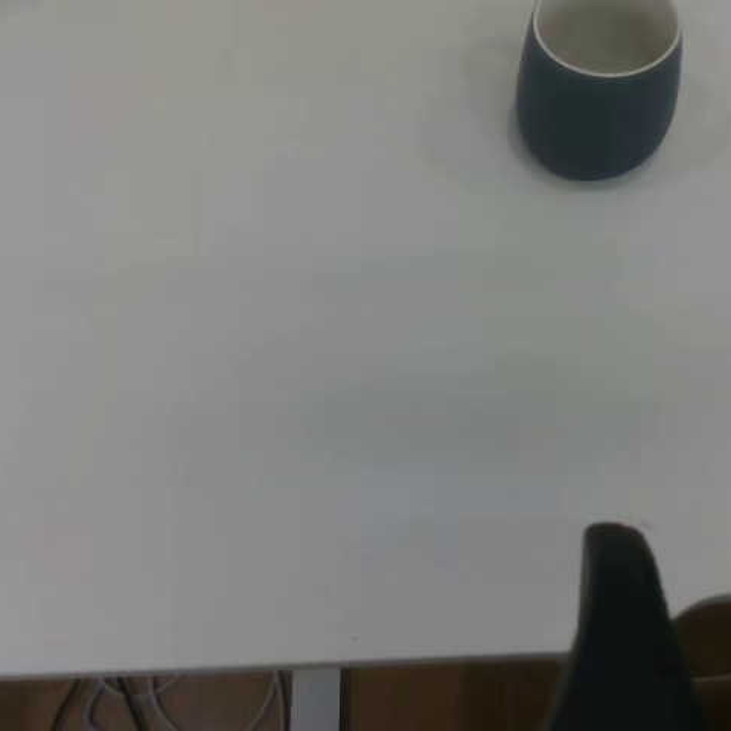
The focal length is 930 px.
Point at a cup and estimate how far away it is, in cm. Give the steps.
Pixel: (602, 60)
Opposite edges: (517, 90), (676, 90)
Size in the image = 676 - 517 = 159 px
Physical size ~ 8.8 cm
Depth = focal length * physical size / size in the image = 930 * 8.8 / 159 = 51.5 cm
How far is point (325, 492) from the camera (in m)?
0.48
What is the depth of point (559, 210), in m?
0.55
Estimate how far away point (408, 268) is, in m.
0.53
